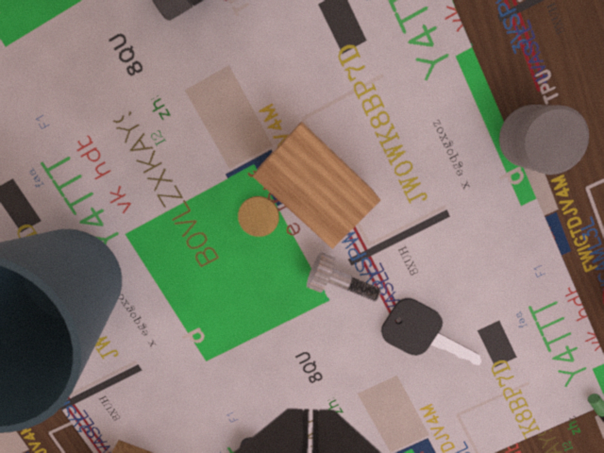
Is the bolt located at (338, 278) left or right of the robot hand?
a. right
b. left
a. right
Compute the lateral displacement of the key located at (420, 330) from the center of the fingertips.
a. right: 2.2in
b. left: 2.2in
a. right: 2.2in
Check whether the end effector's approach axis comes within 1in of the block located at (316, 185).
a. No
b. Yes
a. No
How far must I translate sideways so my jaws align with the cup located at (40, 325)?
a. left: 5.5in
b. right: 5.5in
a. left: 5.5in
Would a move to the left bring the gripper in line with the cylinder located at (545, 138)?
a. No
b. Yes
a. No
